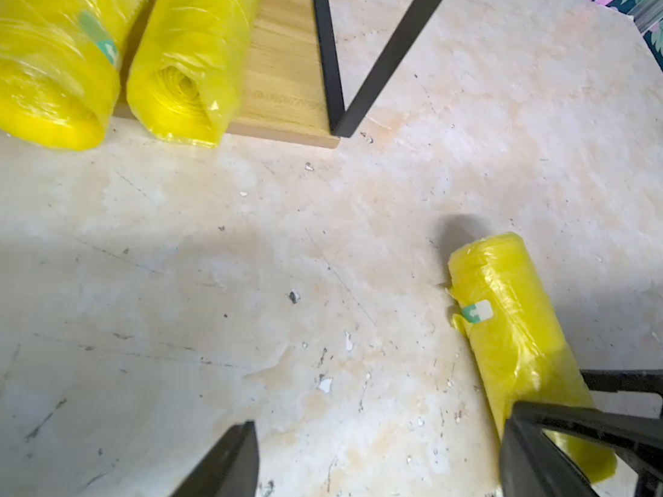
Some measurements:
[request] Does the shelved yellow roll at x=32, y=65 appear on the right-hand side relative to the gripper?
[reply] no
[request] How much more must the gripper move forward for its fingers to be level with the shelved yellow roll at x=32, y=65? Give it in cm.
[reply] Roughly 9.4 centimetres ahead of the tips.
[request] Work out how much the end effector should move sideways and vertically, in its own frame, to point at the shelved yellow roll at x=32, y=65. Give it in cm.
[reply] Go 13.0 centimetres to the left and 6.6 centimetres up.
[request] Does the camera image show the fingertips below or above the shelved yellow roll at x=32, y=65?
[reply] The fingertips appear below the shelved yellow roll at x=32, y=65 in the camera image.
